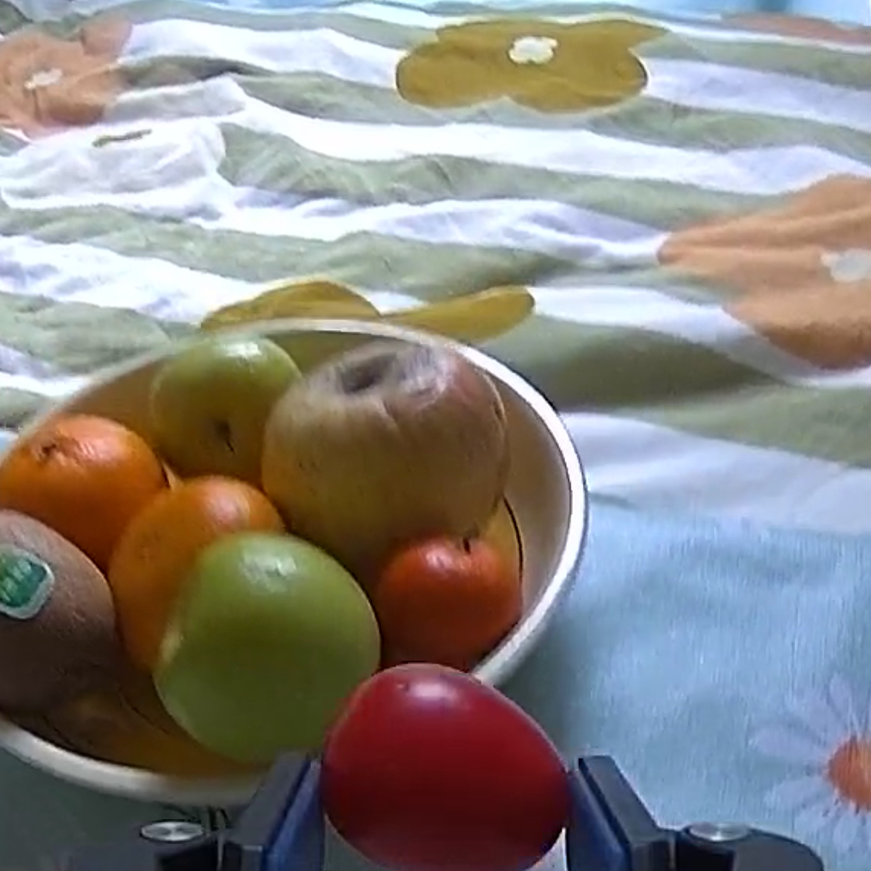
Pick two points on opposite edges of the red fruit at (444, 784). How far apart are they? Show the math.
Actual size ≈ 2.6 cm
Opposite edges: (394, 870), (497, 694)
Size in the image = √((497 − 394)² + (870 − 694)²) = 204 px
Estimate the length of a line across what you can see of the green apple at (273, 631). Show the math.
Actual size ≈ 5.4 cm
Opposite edges: (195, 739), (328, 557)
Size in the image = √((328 − 195)² + (739 − 557)²) = 225 px
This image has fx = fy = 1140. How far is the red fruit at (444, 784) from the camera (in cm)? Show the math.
Depth = focal length × actual size ÷ size in the image = 1140 × 2.6 ÷ 204 = 14.5 cm
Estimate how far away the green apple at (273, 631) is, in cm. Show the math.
Depth = focal length × actual size ÷ size in the image = 1140 × 5.4 ÷ 225 = 27.4 cm
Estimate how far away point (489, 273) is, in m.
0.843
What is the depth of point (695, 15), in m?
1.188
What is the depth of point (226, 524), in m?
0.304
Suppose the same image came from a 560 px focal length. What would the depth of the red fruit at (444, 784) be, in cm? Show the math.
Depth = focal length × actual size ÷ size in the image = 560 × 2.6 ÷ 204 = 7.1 cm
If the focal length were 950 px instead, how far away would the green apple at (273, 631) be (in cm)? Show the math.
Depth = focal length × actual size ÷ size in the image = 950 × 5.4 ÷ 225 = 22.8 cm
